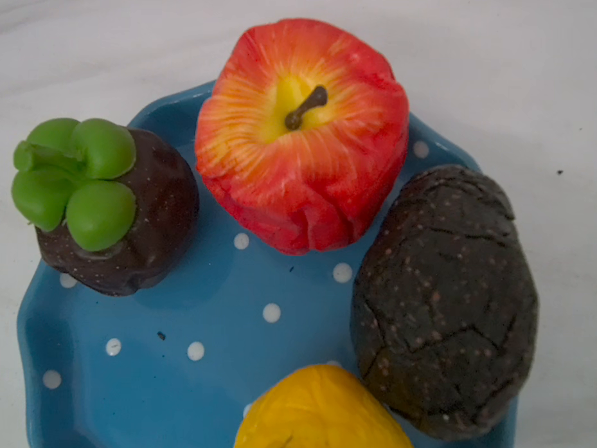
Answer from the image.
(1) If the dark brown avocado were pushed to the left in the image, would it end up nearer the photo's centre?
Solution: Yes.
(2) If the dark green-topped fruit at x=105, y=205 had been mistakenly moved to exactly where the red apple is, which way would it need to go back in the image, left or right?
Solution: Left.
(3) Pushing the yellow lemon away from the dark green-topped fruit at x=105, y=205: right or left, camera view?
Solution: Right.
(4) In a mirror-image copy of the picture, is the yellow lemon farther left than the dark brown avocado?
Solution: No.
